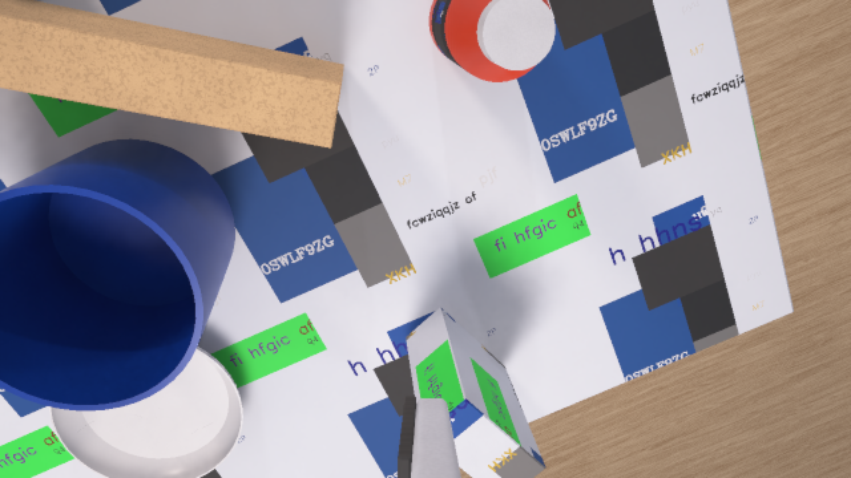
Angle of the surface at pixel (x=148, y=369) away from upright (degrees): 1
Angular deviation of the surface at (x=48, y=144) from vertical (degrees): 90
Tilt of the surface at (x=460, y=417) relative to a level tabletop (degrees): 0
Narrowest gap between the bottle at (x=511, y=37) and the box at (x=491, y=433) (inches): 6.3
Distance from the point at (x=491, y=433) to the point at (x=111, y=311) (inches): 9.5
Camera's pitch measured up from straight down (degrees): 22
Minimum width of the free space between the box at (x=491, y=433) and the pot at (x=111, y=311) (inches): 4.9
